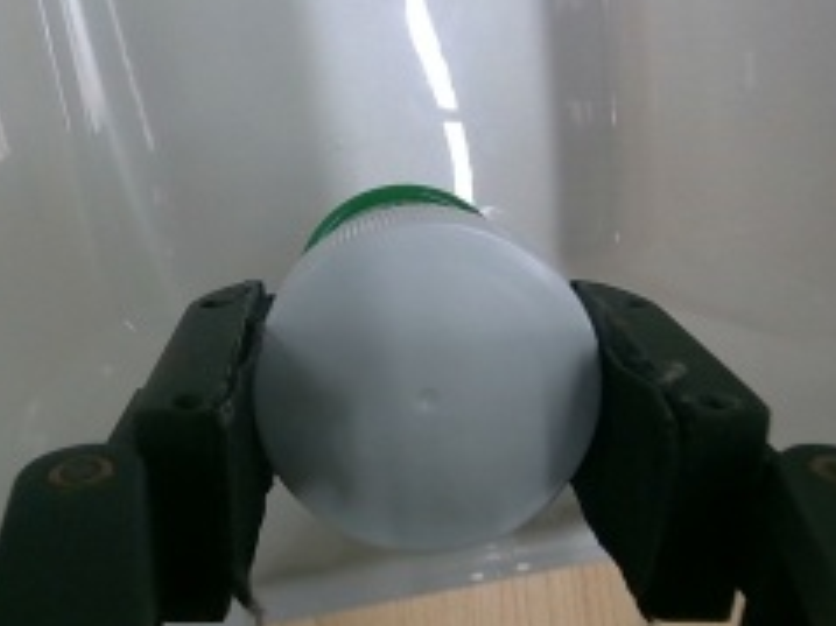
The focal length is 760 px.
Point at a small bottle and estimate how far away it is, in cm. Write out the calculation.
Pixel: (424, 379)
Endpoints: (282, 292), (571, 470)
Span in the image = √((571 - 282)² + (470 - 292)²) = 339 px
Real span ≈ 3.9 cm
Distance from the camera = focal length · real span / span in the image = 760 · 3.9 / 339 = 8.7 cm
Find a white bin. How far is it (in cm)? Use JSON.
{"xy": [8, 106], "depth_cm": 19.1}
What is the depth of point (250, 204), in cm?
21.0
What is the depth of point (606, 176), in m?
0.216
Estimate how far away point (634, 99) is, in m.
0.210
